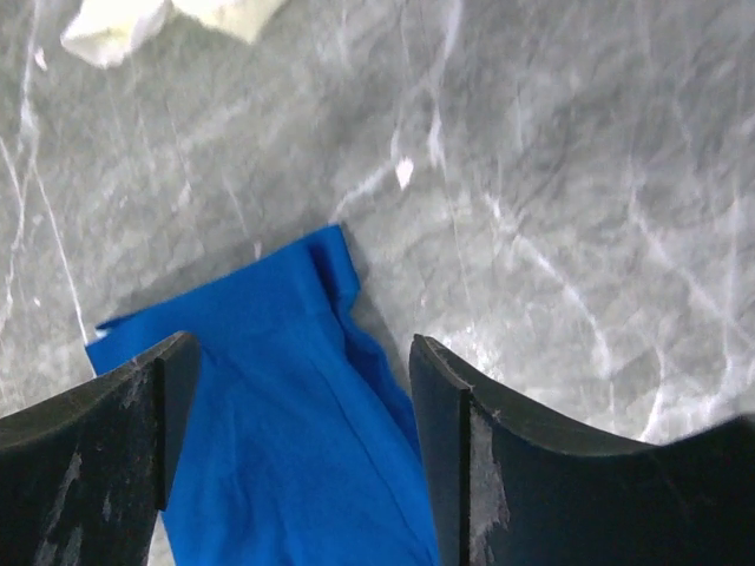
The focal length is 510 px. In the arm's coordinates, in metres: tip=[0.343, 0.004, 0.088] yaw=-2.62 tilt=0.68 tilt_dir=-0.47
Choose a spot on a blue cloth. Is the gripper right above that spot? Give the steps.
Blue cloth: pixel (299, 486)
Going straight down, the gripper lands at: (387, 271)
Gap right in the picture ≈ -0.039 m
Gap up in the picture ≈ -0.116 m
Picture right, in the arm's axes = (cos(yaw), sin(yaw)) = (cos(-2.62), sin(-2.62)) = (-0.867, -0.498)
Picture up, in the arm's axes = (-sin(yaw), cos(yaw)) = (0.498, -0.867)
Move = gap right × picture right + gap up × picture up = -0.039 × (-0.867, -0.498) + (-0.116) × (0.498, -0.867) = (-0.024, 0.120) m
Goal = tip + move = (0.343, 0.004) + (-0.024, 0.120) = (0.319, 0.124) m
Length of the move = √((-0.024)² + 0.120²) = 0.122 m
Lined up (within 0.02 m)? 0.122 ≥ 0.02, so no
